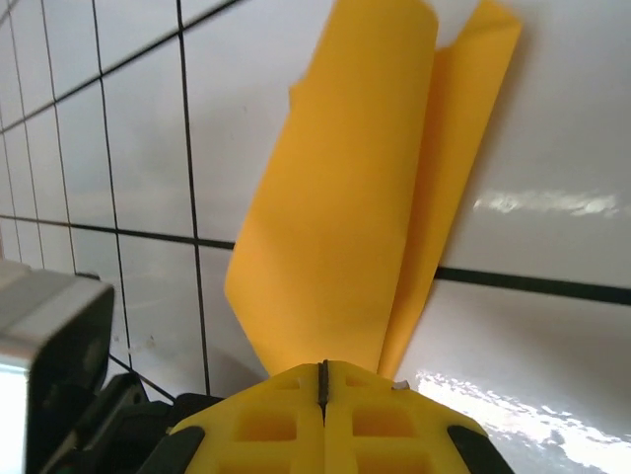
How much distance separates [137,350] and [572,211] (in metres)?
0.27

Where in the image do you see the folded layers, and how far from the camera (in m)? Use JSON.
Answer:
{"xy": [345, 197], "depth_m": 0.108}

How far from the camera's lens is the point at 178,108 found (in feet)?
0.63

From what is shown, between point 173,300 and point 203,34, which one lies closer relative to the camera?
point 203,34

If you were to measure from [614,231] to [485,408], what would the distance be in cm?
5.7

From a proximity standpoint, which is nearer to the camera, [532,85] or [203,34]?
[532,85]

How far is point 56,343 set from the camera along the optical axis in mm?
94

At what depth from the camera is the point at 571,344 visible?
91 mm

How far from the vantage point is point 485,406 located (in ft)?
0.35

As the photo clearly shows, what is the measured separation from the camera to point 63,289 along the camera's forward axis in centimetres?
11.0

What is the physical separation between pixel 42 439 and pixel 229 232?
100 mm

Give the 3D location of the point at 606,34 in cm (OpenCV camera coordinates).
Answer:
(6.0, -4.3, 8.0)

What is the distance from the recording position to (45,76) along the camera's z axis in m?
0.32

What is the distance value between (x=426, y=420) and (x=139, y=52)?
0.23 m

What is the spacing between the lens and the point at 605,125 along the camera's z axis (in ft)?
0.27

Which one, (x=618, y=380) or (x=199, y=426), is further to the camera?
(x=618, y=380)

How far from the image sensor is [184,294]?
210 millimetres

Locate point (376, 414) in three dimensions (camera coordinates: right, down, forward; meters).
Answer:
(0.011, 0.032, 0.071)
